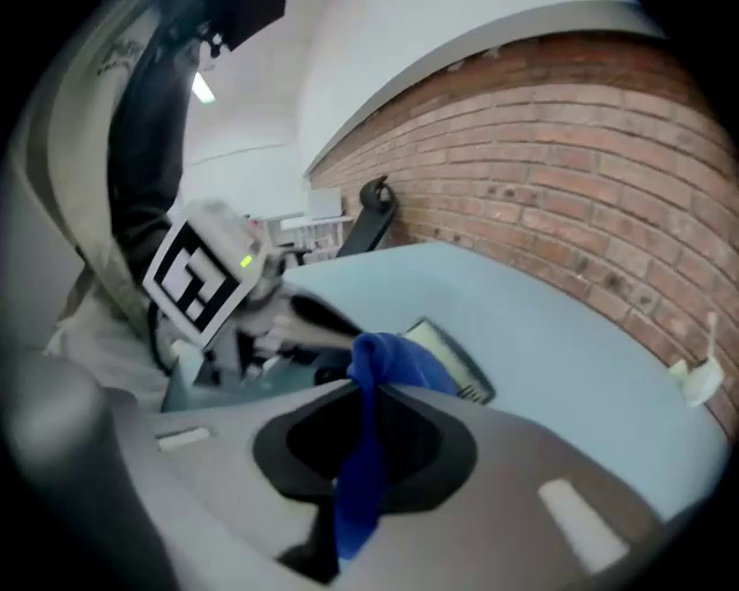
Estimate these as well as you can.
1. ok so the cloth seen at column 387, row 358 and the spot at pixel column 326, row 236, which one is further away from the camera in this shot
the spot at pixel column 326, row 236
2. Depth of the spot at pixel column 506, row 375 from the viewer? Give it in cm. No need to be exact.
roughly 18 centimeters
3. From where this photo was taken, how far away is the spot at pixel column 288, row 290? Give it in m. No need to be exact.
roughly 0.17 meters
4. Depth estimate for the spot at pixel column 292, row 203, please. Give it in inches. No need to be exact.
roughly 119 inches
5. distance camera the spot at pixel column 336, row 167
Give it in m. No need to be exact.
roughly 1.54 meters
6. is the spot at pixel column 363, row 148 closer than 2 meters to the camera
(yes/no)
yes
